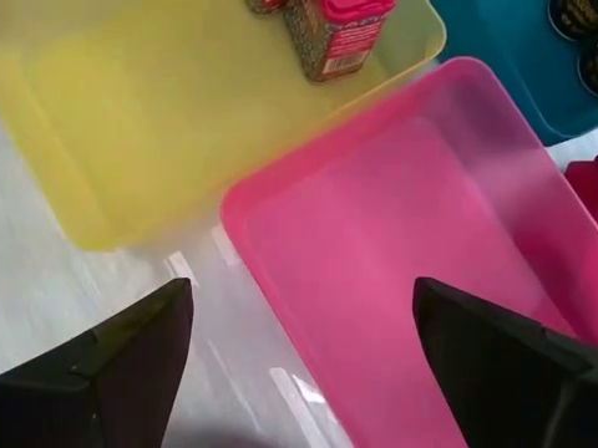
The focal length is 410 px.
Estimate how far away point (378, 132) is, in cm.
29.4
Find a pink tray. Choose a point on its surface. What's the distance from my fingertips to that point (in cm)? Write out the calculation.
Where the fingertips would meet: pixel (306, 295), depth ≈ 10.9 cm
Pink tray: pixel (425, 249), depth ≈ 29.4 cm
Ahead = object depth - fingertip depth = 29.4 - 10.9 = 18.5 cm
Right of the fingertips ≈ 10.4 cm
Down from the fingertips ≈ -0.1 cm
Total distance = √(ahead² + right² + down²) = √(18.5² + 10.4² + (-0.1)²) = 21.2 cm
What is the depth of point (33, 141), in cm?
25.4
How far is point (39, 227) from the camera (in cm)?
28.6
